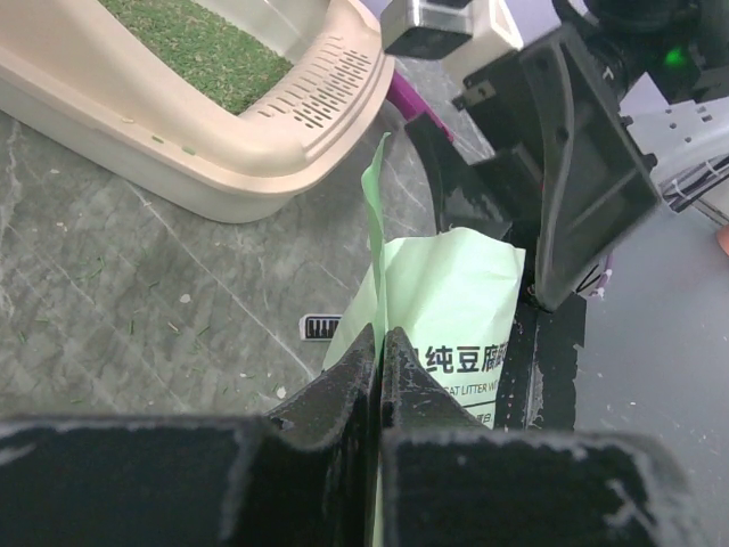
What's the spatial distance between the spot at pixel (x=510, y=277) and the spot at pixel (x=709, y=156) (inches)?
approximately 13.1 inches

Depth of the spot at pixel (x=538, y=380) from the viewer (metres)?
approximately 0.439 metres

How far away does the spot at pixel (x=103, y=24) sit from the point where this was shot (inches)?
approximately 11.3 inches

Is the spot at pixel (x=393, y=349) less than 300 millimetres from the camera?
yes

